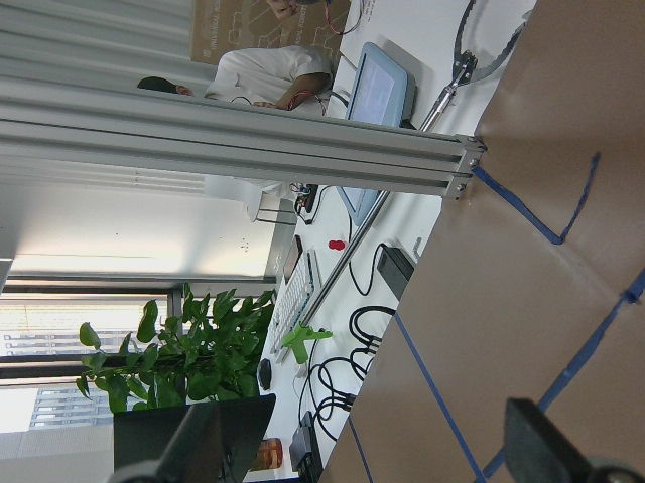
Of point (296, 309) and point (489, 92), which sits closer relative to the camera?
point (489, 92)

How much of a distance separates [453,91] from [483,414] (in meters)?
0.418

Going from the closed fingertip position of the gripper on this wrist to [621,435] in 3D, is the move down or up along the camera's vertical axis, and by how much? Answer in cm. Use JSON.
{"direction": "down", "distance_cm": 8.5}

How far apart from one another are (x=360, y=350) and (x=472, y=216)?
0.383 m

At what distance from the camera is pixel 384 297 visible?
83.9cm

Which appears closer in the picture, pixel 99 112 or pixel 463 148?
pixel 99 112

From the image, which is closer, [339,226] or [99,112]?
[99,112]

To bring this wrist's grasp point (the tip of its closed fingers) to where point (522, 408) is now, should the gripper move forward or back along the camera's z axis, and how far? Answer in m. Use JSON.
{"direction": "back", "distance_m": 0.025}

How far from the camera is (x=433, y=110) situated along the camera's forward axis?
2.197 feet

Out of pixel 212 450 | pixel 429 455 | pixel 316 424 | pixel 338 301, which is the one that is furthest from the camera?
pixel 316 424

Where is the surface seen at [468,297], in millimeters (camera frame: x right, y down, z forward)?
(156, 61, 511)

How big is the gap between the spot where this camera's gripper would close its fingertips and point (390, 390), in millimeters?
531

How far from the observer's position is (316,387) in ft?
3.707

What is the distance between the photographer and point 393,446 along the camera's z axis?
647 mm

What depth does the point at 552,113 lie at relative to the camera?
414mm

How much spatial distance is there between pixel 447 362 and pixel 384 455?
0.713ft

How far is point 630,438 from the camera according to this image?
1.103 feet

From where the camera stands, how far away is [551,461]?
11.3 cm

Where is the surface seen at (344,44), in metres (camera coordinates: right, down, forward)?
(0.045, -0.453, 1.078)

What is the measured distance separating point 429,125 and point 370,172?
0.845ft

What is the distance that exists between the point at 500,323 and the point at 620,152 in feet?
0.630

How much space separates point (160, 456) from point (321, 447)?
35.0cm

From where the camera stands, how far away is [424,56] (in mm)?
753

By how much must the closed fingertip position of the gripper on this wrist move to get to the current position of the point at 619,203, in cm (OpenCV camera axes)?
(21.0, -8.6, 19.2)

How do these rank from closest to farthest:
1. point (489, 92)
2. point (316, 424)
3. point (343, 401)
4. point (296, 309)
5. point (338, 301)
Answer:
point (489, 92), point (343, 401), point (338, 301), point (316, 424), point (296, 309)

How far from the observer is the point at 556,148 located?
0.409 meters

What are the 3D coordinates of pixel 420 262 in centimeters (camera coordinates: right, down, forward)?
(12.3, 2.6, 60.0)
